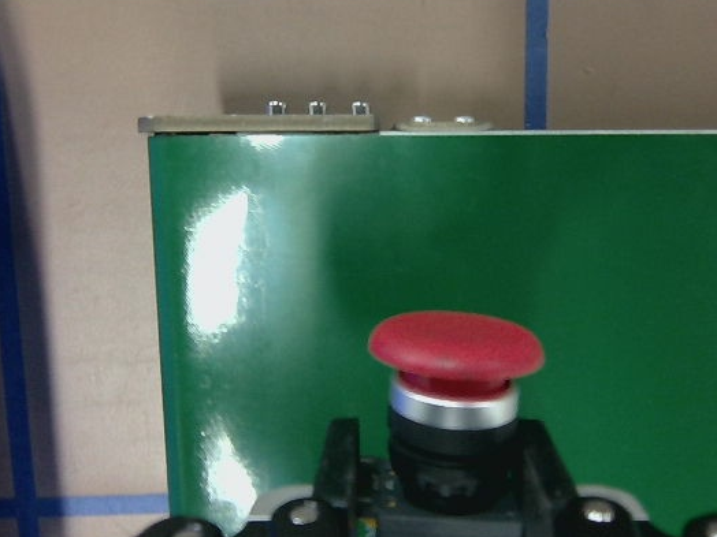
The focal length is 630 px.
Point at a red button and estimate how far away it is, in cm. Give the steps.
Position in the image: (448, 354)
Opposite edges: (369, 346), (542, 363)
Apparent size = sqrt((542 - 369)^2 + (363 - 346)^2) = 174 px
Actual size: about 3.7 cm
Distance from the camera = focal length * actual size / apparent size = 630 * 3.7 / 174 = 13.4 cm
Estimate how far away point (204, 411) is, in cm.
22.2
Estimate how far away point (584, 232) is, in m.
0.220
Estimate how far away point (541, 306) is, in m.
0.222
